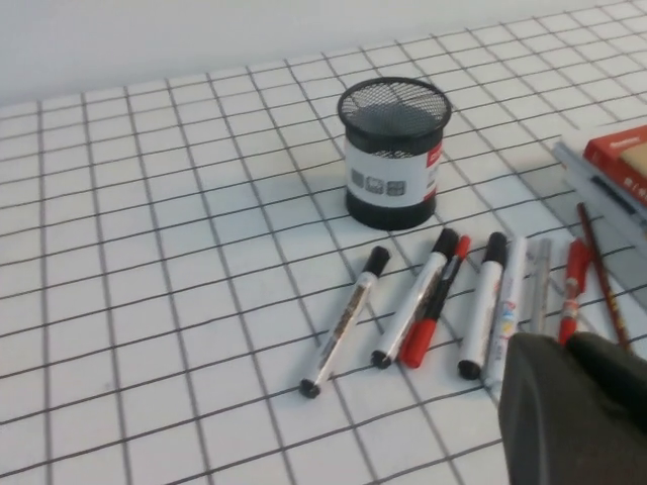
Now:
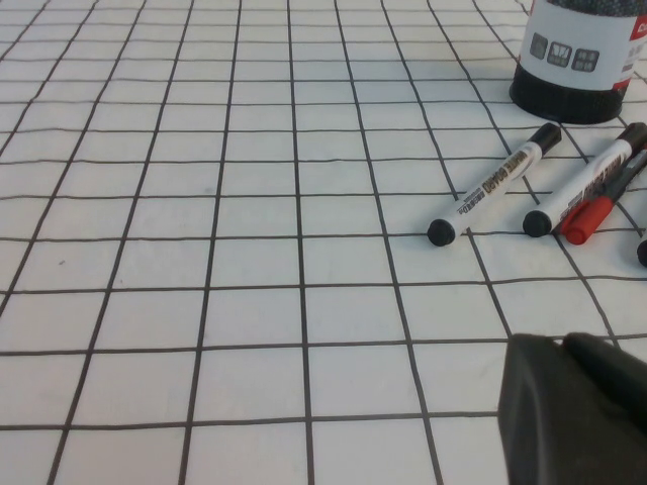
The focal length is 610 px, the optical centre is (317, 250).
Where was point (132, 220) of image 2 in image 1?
[51, 439]
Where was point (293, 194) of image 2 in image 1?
[182, 370]
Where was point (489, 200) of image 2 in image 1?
[342, 342]
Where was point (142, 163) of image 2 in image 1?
[41, 368]
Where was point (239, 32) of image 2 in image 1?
[94, 176]
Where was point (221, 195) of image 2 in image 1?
[121, 388]
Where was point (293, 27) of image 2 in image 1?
[145, 158]
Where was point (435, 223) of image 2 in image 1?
[303, 382]
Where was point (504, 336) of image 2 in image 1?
[370, 480]
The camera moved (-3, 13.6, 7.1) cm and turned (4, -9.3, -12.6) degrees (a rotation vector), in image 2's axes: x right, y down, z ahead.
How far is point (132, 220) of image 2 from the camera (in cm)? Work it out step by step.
In image 1: (51, 439)
Lens distortion: small
Corrected for the turn = (51, 439) rotated by (-4, 9.3, 12.6) degrees = (120, 423)
Disparity in y = 423 - 220 = 203 px
Pixels from centre = 423 - 250 = 173 px
Depth = (focal length * move down - pixels from centre * move ahead) / disparity = (610 * 13.6 - 173 * 7.1) / 203 = (8296 - 1228.3) / 203 = 7067.7 / 203 = 34.8 cm
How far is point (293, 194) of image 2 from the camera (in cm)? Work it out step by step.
In image 1: (182, 370)
Lens distortion: small
Corrected for the turn = (182, 370) rotated by (-4, 9.3, 12.6) degrees = (254, 390)
Disparity in y = 390 - 194 = 196 px
Pixels from centre = 390 - 250 = 140 px
Depth = (focal length * move down - pixels from centre * move ahead) / disparity = (610 * 13.6 - 140 * 7.1) / 196 = (8296 - 994) / 196 = 7302 / 196 = 37.3 cm
